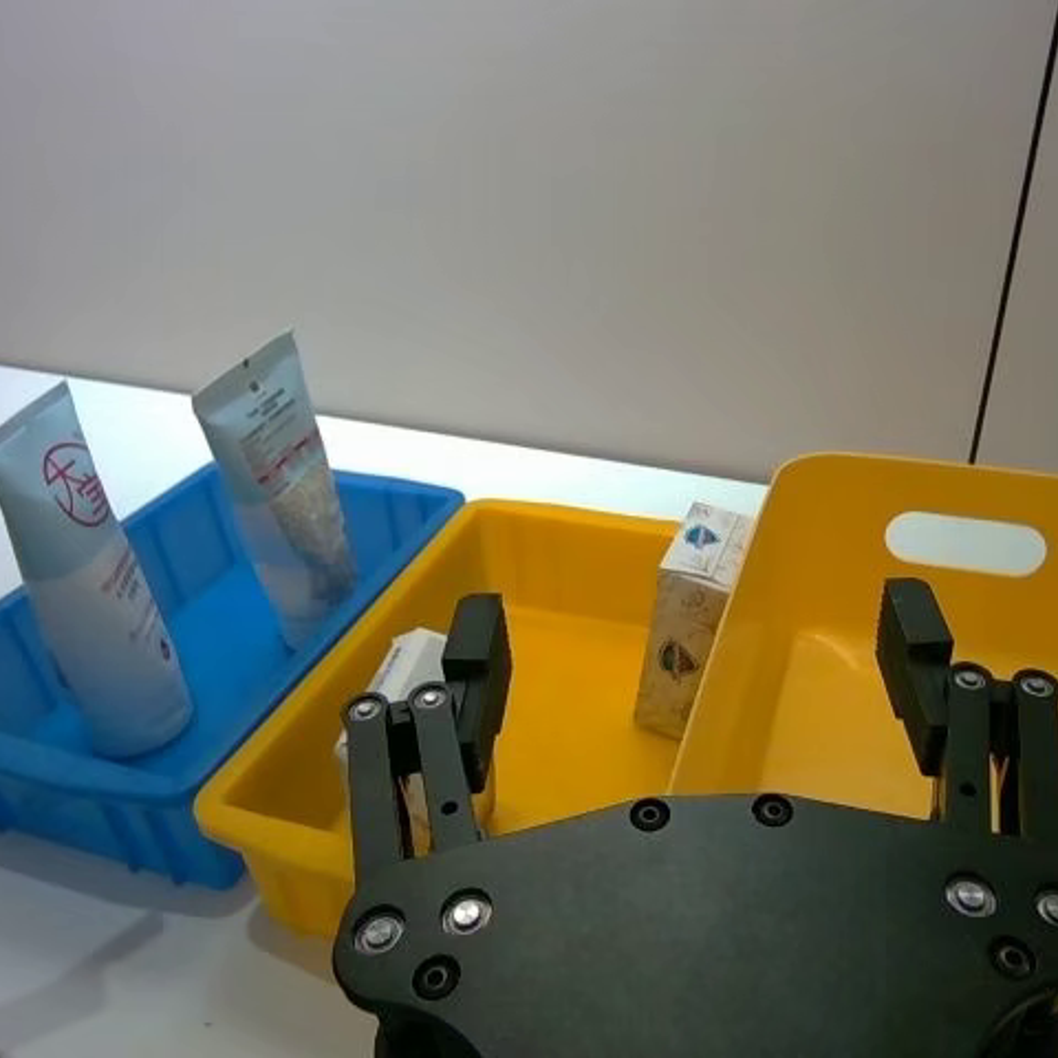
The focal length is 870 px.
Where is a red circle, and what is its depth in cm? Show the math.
Location: (76, 483)
Opposite edges: (57, 443), (89, 525)
Apparent size = √((89 − 57)² + (525 − 443)²) = 88 px
True size ≈ 3.7 cm
Distance from the camera = focal length × true size / apparent size = 870 × 3.7 / 88 = 36.6 cm
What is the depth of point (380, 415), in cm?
75.4
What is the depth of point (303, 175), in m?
0.646
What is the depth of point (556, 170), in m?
0.588
